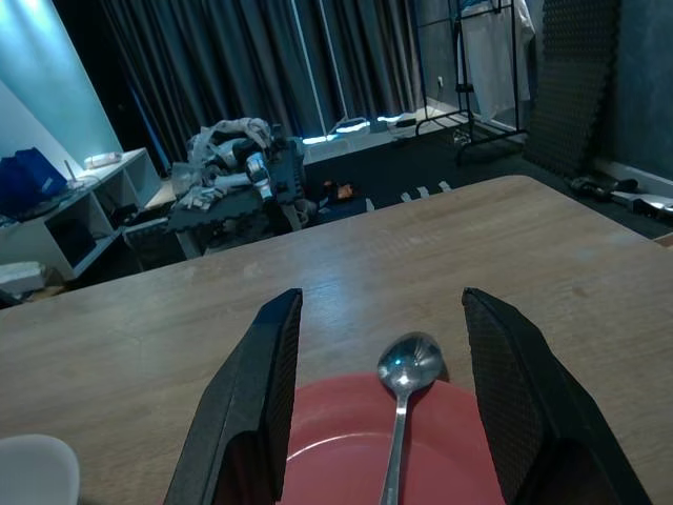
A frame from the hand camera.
the surface at (186,204) camera depth - 59.4 in
greater camera distance (the surface at (346,356), the surface at (391,264)) - The surface at (391,264)
estimated depth of the surface at (118,408) - 13.0 in
the surface at (23,424) depth estimate - 13.4 in
measured depth of the surface at (141,314) - 17.9 in
